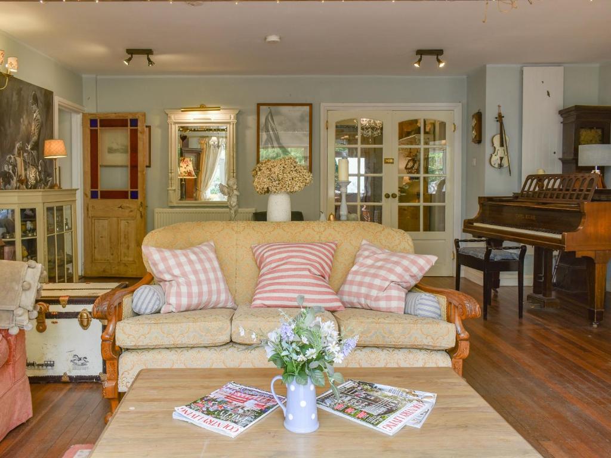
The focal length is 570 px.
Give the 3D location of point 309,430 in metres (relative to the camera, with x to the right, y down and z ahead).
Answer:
(0.01, 0.57, 1.62)

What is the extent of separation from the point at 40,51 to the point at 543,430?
5610mm

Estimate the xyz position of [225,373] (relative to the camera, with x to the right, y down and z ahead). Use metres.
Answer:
(-0.30, 0.54, 2.13)

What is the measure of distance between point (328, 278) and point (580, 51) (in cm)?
428

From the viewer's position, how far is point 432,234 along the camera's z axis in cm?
721

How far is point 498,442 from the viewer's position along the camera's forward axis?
5.07 feet

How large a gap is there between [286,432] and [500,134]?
18.1 feet

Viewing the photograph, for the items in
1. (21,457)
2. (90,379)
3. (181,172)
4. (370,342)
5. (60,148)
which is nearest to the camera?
(21,457)

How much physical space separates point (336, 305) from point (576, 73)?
5036 millimetres

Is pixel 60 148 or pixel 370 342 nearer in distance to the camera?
pixel 370 342

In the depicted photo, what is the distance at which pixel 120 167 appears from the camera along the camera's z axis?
7.11m

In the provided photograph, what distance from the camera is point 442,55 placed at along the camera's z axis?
19.5 feet

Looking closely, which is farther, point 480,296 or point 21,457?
point 480,296

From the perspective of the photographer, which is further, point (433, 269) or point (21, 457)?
point (433, 269)

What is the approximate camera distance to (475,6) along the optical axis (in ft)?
14.0

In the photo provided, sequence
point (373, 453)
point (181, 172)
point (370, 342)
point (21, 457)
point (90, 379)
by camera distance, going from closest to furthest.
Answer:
point (373, 453) → point (21, 457) → point (370, 342) → point (90, 379) → point (181, 172)

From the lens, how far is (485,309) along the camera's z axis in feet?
15.9

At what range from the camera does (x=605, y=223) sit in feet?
14.3

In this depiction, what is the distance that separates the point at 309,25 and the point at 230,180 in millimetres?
1633

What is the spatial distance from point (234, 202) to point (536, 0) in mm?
2659

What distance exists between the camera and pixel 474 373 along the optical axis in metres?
3.38

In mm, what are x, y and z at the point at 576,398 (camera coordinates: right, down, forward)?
(1420, 889, 2975)

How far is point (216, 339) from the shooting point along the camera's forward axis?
2684 mm
